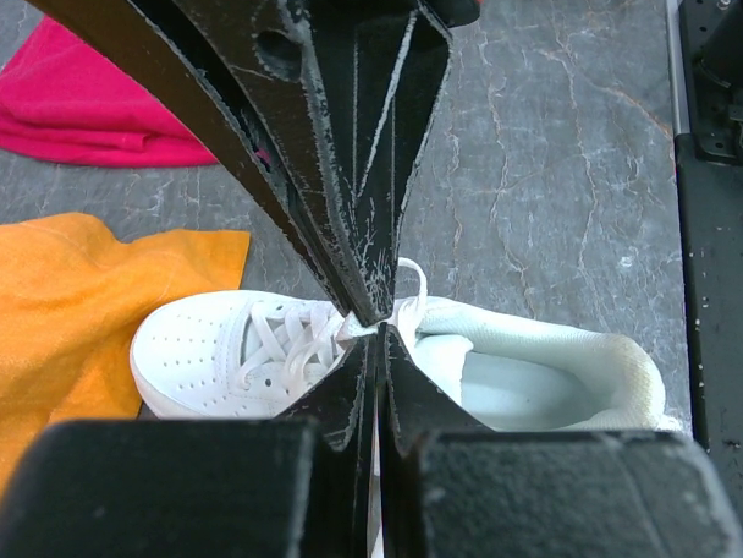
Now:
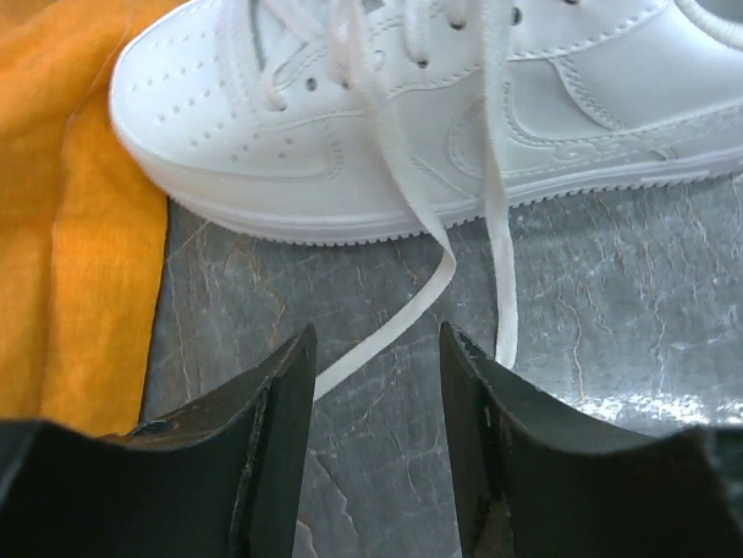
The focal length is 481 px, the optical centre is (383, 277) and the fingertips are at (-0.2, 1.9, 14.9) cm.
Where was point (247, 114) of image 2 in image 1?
[223, 383]
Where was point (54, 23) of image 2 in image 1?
[117, 279]
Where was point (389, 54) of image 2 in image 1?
[315, 386]
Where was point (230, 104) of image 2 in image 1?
[214, 373]
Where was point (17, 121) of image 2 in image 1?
[71, 347]
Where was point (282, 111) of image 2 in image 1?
[246, 391]
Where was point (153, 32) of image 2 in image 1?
[179, 305]
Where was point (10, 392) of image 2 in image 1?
out of view
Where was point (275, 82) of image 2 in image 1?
[246, 375]
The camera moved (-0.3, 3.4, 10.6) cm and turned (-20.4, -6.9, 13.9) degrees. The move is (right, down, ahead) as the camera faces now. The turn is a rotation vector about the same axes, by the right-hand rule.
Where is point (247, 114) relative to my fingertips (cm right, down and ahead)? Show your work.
Match in image 1: (223, 383)
Lens distortion: small
With the camera's turn undone = (223, 383) rotated by (20.4, 6.9, -13.9) degrees = (296, 237)
Disparity in y = 237 - 114 = 123 px
Pixels from centre = 237 - 277 = -40 px
Depth = (focal length × move down - pixels from centre × move ahead) / disparity = (481 × 3.4 - (-40) × 10.6) / 123 = (1635.4 - (-424)) / 123 = 2059.4 / 123 = 16.7 cm
Right of the camera = (x - centre x) × depth / focal length = (247 - 383) × 16.7 / 481 = -4.7 cm
Down from the camera = (y - centre y) × depth / focal length = (114 - 277) × 16.7 / 481 = -5.7 cm
From the fingertips = (right, down, depth) - fingertips = (-4.7, -5.7, 16.7) - (-0.2, 1.9, 14.9) = (-4.5, -7.6, 1.8) cm
Would closing now pinch that exact spot? no
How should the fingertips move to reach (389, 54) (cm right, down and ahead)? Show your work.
Match in image 1: (315, 386)
Lens distortion: small
With the camera's turn undone = (315, 386) rotated by (20.4, 6.9, -13.9) degrees = (381, 220)
Disparity in y = 220 - 54 = 166 px
Pixels from centre = 220 - 277 = -57 px
Depth = (focal length × move down - pixels from centre × move ahead) / disparity = (481 × 3.4 - (-57) × 10.6) / 166 = (1635.4 - (-604.2)) / 166 = 2239.6 / 166 = 13.5 cm
Right of the camera = (x - centre x) × depth / focal length = (389 - 383) × 13.5 / 481 = 0.2 cm
Down from the camera = (y - centre y) × depth / focal length = (54 - 277) × 13.5 / 481 = -6.3 cm
From the fingertips = (right, down, depth) - fingertips = (0.2, -6.3, 13.5) - (-0.2, 1.9, 14.9) = (0.4, -8.2, -1.4) cm
Would closing now pinch that exact spot? no
